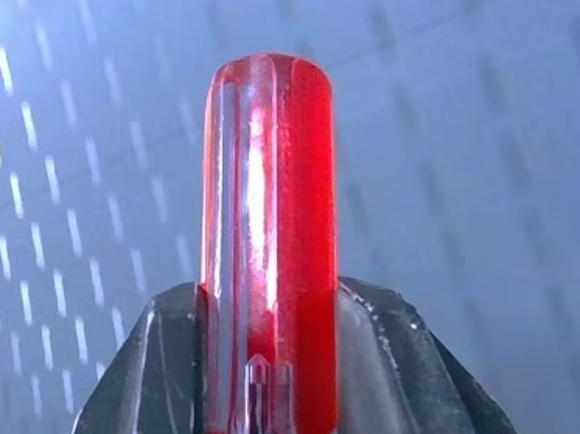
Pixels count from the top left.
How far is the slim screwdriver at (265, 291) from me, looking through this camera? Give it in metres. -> Maybe 0.091 metres.
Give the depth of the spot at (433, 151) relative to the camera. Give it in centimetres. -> Around 19.0 centimetres.
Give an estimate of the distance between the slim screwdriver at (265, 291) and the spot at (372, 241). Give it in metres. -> 0.119 metres
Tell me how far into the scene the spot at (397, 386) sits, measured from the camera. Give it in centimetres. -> It's about 7.2 centimetres away.
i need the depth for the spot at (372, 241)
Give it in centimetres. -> Close to 20.5 centimetres.
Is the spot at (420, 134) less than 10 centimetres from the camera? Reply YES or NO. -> NO
